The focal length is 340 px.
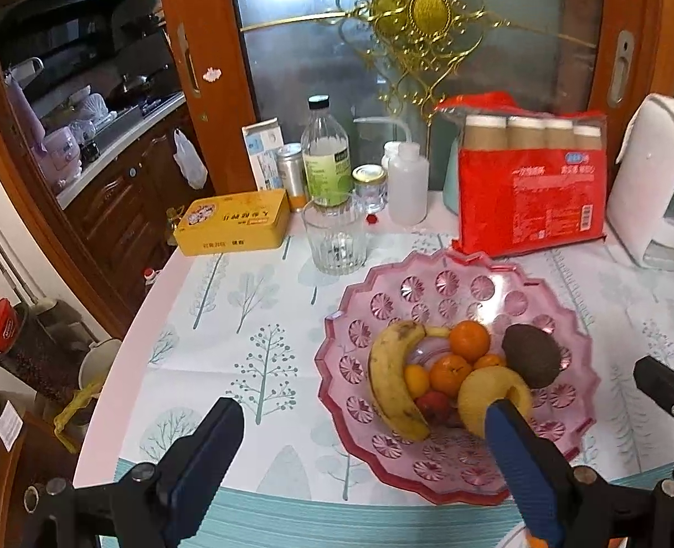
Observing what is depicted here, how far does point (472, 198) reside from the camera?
0.41m

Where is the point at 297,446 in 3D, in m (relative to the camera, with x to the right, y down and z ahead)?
(-0.042, 0.171, 0.309)

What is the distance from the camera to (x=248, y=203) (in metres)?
0.55

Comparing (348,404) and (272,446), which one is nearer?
(348,404)

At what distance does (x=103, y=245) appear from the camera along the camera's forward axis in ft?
3.68

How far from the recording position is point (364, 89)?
20.99 inches

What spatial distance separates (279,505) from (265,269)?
326 mm

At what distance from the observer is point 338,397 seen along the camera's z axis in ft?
0.92

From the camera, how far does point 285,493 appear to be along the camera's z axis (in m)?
0.28

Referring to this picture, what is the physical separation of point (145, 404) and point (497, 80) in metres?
0.72

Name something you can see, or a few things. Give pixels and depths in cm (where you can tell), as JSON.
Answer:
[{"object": "banana", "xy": [390, 374], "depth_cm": 29.8}, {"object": "dark avocado", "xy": [531, 356], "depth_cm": 27.2}, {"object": "pink glass bowl", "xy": [457, 291]}, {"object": "yellow pear", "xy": [490, 388], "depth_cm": 25.4}, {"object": "yellow tin", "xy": [235, 221], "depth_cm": 51.2}, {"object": "drinking glass", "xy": [335, 241]}]

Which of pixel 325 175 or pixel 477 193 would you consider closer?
pixel 477 193

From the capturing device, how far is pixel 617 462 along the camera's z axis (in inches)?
9.11

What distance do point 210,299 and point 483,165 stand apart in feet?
1.35

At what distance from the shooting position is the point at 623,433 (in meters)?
0.25

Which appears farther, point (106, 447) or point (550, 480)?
point (106, 447)

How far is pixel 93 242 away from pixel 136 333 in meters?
0.92

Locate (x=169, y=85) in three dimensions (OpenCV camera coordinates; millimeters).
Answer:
(-963, -1099, 1559)
